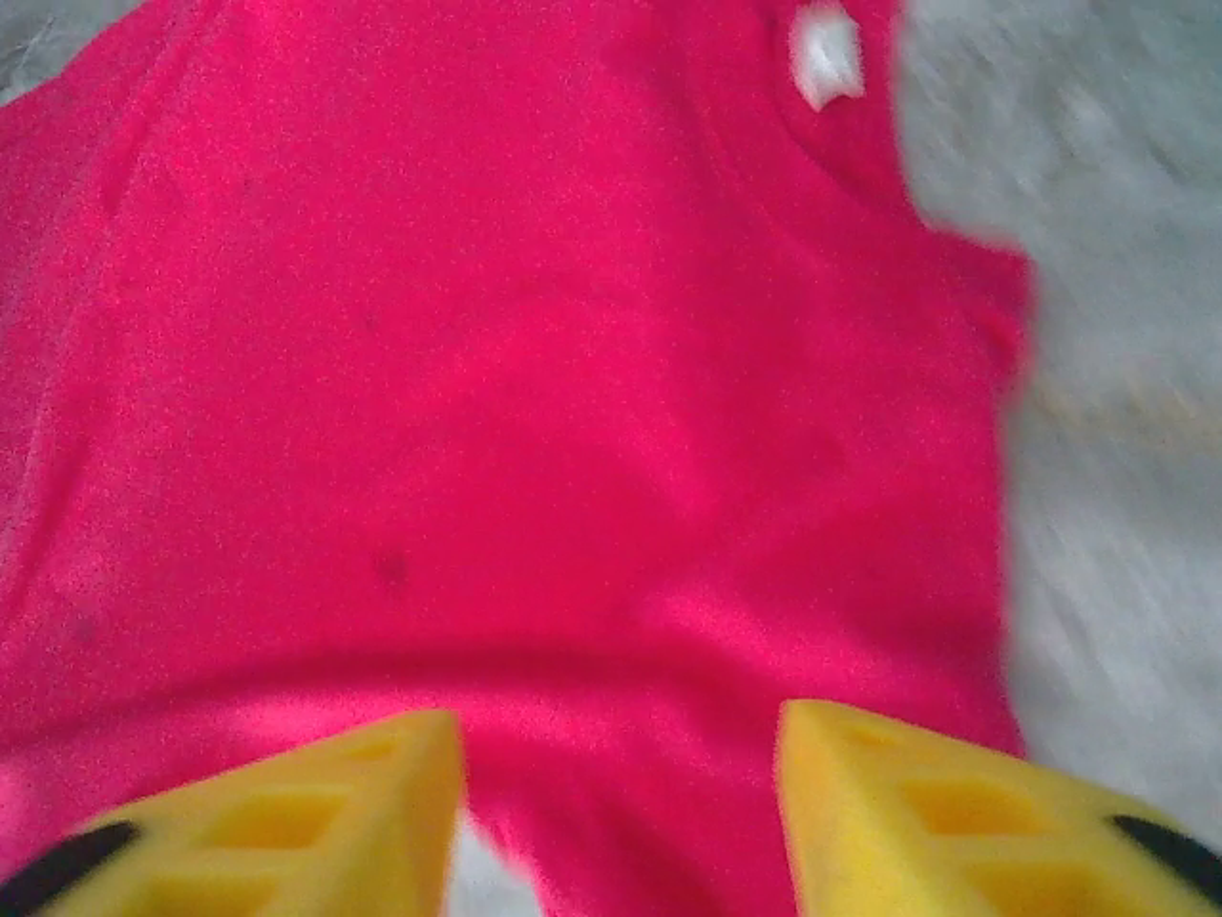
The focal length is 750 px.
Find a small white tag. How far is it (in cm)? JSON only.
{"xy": [825, 52], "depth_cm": 24.3}
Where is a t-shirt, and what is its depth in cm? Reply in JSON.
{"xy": [482, 358], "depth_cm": 27.9}
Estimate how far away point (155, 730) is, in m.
0.333
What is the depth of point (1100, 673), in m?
0.192
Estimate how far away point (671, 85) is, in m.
0.262
